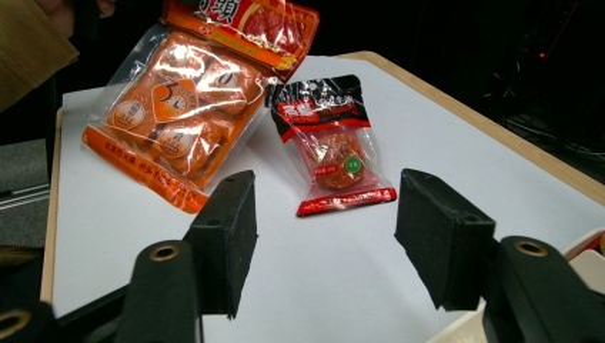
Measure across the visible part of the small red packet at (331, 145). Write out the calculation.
Real span ≈ 14.4 cm
Endpoints: (314, 79), (348, 207)
Span in the image = √((348 − 314)² + (207 − 79)²) = 132 px
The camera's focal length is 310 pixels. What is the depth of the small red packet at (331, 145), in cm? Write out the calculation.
Distance = focal length × real span ÷ span in the image = 310 × 14.4 ÷ 132 = 33.8 cm
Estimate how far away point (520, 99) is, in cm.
176.5
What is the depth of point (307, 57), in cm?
59.1
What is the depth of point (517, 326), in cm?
6.1
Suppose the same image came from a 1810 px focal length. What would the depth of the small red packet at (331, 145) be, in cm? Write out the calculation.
Distance = focal length × real span ÷ span in the image = 1810 × 14.4 ÷ 132 = 197.5 cm
